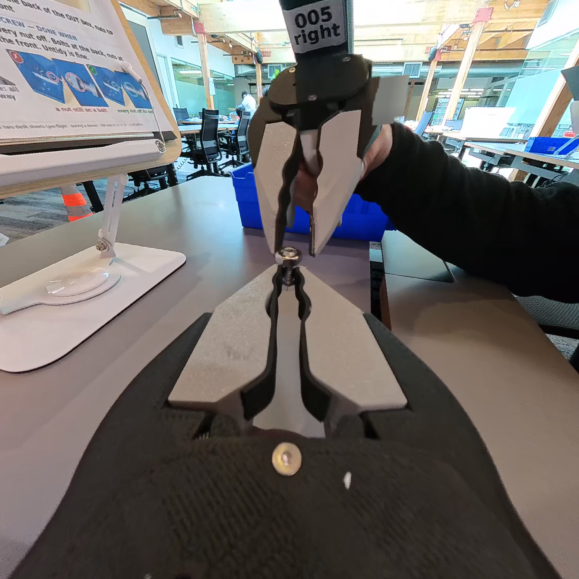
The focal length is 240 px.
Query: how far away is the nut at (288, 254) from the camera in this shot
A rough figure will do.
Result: About 14 centimeters.
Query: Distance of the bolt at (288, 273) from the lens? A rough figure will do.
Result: I'd estimate 14 centimeters.
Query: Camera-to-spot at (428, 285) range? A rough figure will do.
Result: Its depth is about 33 centimeters.
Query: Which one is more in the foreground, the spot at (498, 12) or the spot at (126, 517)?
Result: Should be the spot at (126, 517).
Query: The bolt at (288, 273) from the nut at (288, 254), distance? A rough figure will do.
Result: Roughly 1 centimeter in a straight line.
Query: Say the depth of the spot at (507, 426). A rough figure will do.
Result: Roughly 18 centimeters.
